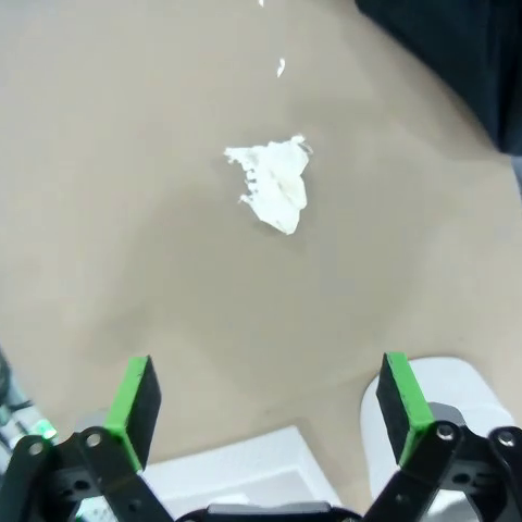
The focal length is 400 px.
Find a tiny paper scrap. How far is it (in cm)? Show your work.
Position in the image: (274, 165)
Edge pixels: (266, 145), (282, 231)
Size in pixels = √((282 − 266)² + (231 − 145)²) = 87 px
Physical size ≈ 7.4 cm
Distance from the camera = focal length × physical size / size in pixels = 400 × 7.4 / 87 = 34.0 cm
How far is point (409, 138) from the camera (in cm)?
31.8
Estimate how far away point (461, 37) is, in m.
0.235
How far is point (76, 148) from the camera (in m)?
0.320
